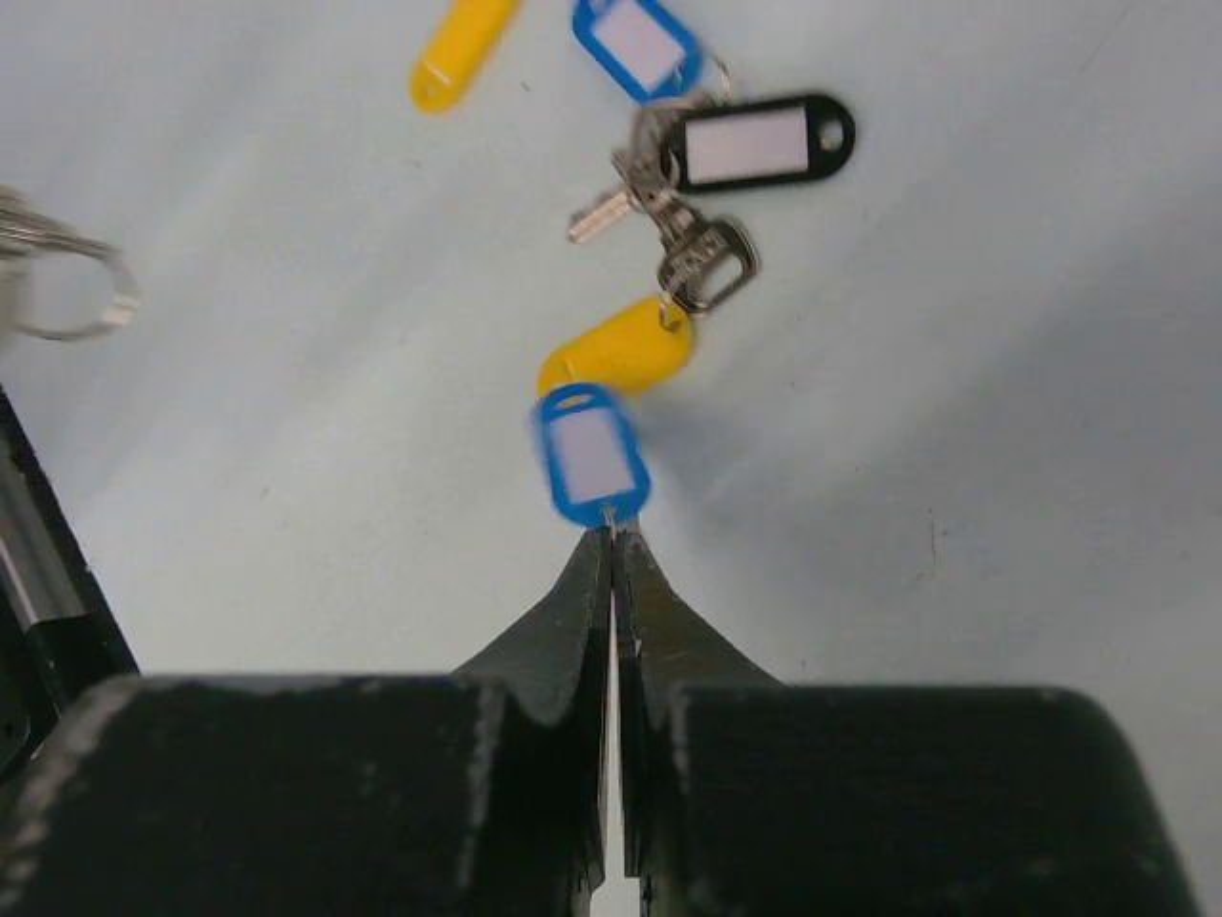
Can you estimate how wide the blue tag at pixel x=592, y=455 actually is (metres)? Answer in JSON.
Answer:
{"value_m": 0.023}
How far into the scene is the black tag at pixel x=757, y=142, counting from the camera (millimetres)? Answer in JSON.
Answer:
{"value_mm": 188}
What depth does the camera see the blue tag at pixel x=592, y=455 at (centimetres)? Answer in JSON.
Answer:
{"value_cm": 17.8}
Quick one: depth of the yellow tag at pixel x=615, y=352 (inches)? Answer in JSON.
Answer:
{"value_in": 8.0}
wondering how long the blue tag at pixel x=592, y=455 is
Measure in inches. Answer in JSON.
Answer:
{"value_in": 1.4}
